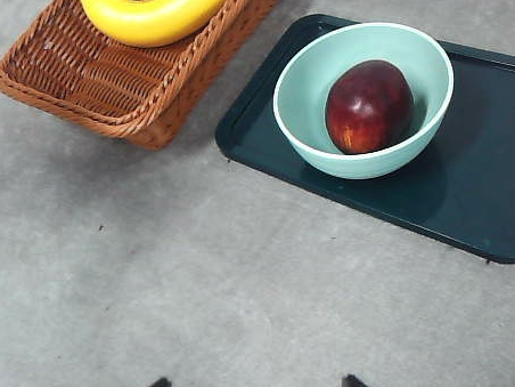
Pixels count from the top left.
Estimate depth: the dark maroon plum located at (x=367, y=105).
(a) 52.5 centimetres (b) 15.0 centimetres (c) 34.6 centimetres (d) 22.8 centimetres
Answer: c
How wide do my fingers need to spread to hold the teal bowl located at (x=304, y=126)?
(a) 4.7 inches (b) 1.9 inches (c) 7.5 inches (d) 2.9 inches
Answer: a
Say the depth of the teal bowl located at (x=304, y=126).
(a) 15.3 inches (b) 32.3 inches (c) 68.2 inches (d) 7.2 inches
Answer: a
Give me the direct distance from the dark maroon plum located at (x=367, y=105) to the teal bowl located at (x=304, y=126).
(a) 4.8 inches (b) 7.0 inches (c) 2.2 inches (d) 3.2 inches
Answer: c
